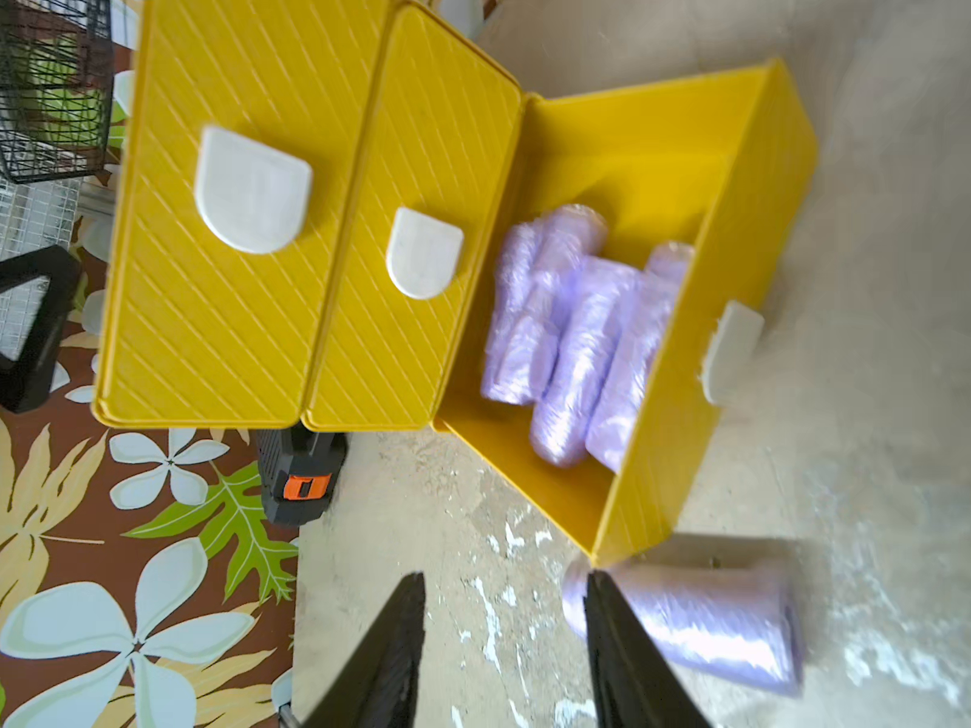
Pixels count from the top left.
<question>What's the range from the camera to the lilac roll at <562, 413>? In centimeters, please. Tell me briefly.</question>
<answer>About 22.4 cm from the camera.</answer>
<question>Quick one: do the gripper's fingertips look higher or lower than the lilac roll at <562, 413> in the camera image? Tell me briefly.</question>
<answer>In the camera image, the gripper's fingertips appear lower than the lilac roll at <562, 413>.</answer>
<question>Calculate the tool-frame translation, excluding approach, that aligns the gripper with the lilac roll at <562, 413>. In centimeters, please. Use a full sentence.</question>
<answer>The gripper should go 3.2 cm to the right and 3.5 cm down.</answer>
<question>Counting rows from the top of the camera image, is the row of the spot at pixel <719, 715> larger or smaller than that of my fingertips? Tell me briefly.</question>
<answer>The row number is larger for the spot at pixel <719, 715>.</answer>
